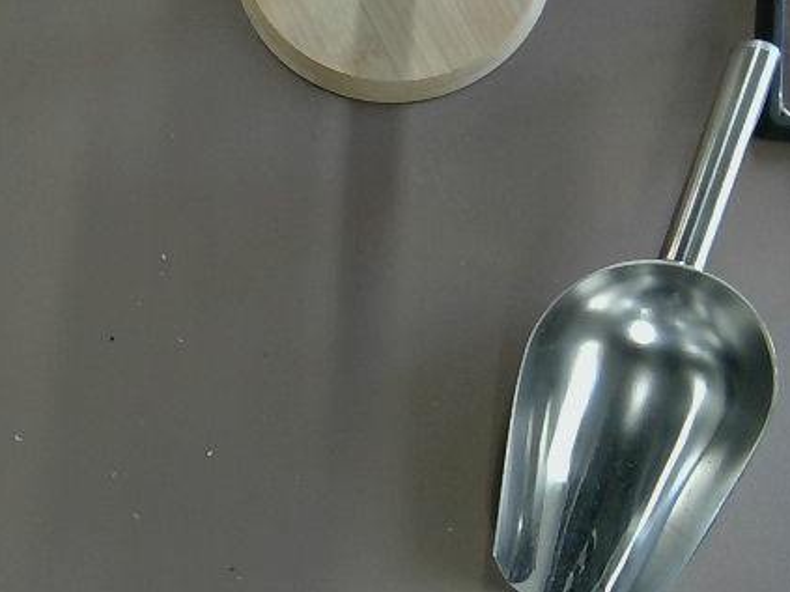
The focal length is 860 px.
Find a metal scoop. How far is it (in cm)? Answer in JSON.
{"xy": [645, 393], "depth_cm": 35.5}
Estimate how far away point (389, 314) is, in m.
0.387
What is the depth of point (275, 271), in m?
0.391
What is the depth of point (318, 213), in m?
0.395
